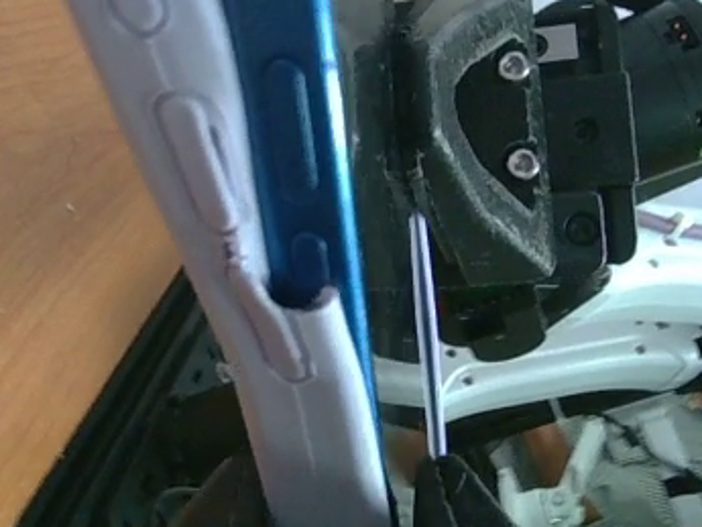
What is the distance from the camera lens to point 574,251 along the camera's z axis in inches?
7.16

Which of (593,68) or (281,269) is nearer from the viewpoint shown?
(281,269)

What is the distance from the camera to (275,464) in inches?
3.19

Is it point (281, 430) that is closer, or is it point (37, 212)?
point (281, 430)

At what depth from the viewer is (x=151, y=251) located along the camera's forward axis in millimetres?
584

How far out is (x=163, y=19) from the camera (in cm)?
5.5

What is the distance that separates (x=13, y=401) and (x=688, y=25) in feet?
1.117

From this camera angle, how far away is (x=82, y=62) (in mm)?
576

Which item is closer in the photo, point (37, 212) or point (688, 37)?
point (688, 37)

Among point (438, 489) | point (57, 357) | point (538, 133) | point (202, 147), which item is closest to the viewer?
point (202, 147)

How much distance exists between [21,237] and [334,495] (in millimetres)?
404

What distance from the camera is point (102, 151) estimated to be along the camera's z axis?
0.562m

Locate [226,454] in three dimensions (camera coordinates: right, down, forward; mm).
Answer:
(-73, 112, 475)

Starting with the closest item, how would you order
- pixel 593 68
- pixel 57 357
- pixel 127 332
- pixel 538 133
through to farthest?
pixel 538 133, pixel 593 68, pixel 57 357, pixel 127 332

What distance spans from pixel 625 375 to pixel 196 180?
432 mm

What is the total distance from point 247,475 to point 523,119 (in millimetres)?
107

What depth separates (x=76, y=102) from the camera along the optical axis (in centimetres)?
54.9

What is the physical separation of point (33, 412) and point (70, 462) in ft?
0.112

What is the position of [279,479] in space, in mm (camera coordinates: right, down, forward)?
(-7, 22, 82)

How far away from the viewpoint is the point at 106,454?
44.4 cm

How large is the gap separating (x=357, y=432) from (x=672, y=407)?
83.2 centimetres

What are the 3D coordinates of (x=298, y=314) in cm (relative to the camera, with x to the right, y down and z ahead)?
(-0.5, 0.4, 7.0)

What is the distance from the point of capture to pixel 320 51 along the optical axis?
60 mm
